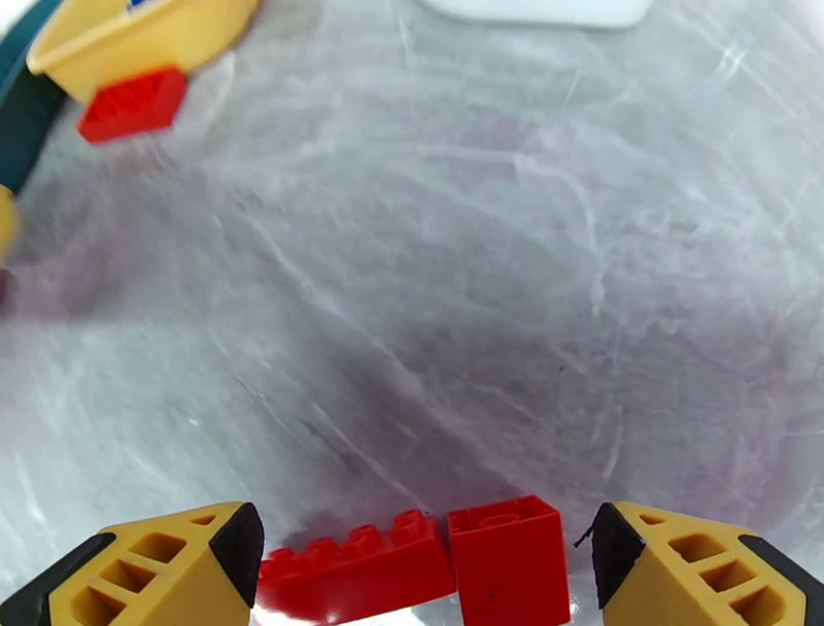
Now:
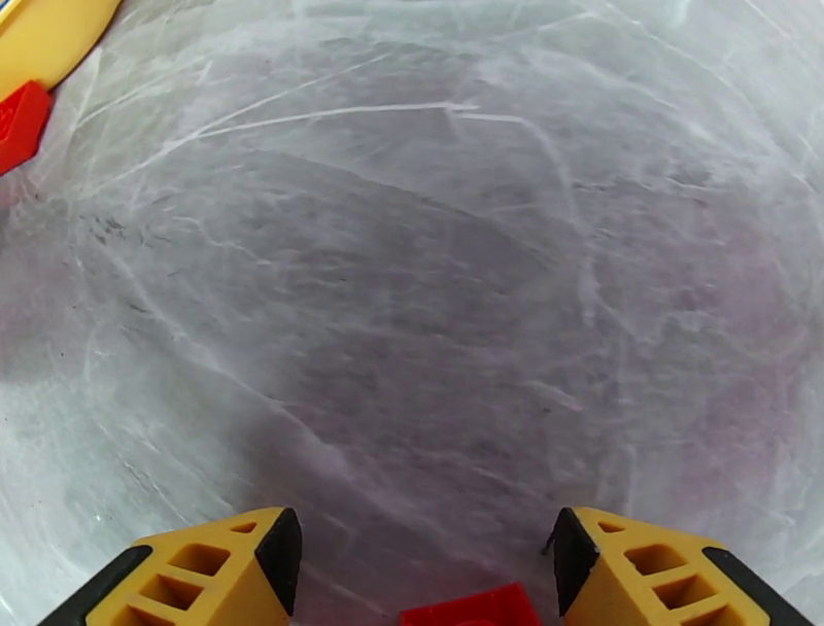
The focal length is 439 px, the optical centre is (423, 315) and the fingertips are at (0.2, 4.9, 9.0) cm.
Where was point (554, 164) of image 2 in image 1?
[583, 207]
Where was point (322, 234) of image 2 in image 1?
[423, 231]
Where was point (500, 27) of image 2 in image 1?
[557, 102]
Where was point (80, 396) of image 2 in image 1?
[203, 321]
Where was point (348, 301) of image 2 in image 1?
[437, 278]
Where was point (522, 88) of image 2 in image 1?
[568, 151]
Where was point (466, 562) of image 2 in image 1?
[494, 473]
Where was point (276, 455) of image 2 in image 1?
[370, 377]
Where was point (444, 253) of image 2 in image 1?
[504, 256]
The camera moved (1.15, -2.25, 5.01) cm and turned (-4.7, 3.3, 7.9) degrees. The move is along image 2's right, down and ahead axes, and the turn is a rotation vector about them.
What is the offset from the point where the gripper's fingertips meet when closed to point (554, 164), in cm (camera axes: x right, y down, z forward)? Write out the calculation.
In image 1: (583, 207)
Lens distortion: too large to triangulate
Estimated depth ≈ 11.0 cm
Right of the camera ≈ 3.6 cm
Down from the camera ≈ -4.1 cm
From the fingertips = (right, down, depth) − fingertips = (3.6, -4.1, 11.0) − (0.2, 4.9, 9.0) = (3.4, -9.0, 2.0) cm
Is that point where the fingertips would close? no
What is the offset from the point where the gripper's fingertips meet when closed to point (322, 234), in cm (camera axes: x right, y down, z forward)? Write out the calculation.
In image 1: (423, 231)
Lens distortion: small
Corrected for the turn = (423, 231) rotated by (4.7, -3.3, -7.9) degrees = (383, 195)
Shift in x = 383 − 322 = 61 px
Pixels from centre = 383 − 423 = -40 px
Depth = (focal length × move right − pixels from centre × move ahead) / shift = (439 × 1.15 − (-40) × 5.01) / 61 = (504.85 − (-200.4)) / 61 = 705.25 / 61 = 11.6 cm
Right of the camera = (x − centre x) × depth / focal length = (322 − 423) × 11.6 / 439 = -2.7 cm
Down from the camera = (y − centre y) × depth / focal length = (234 − 315) × 11.6 / 439 = -2.1 cm
From the fingertips = (right, down, depth) − fingertips = (-2.7, -2.1, 11.6) − (0.2, 4.9, 9.0) = (-2.9, -7.0, 2.6) cm
Is that point where the fingertips would close? no
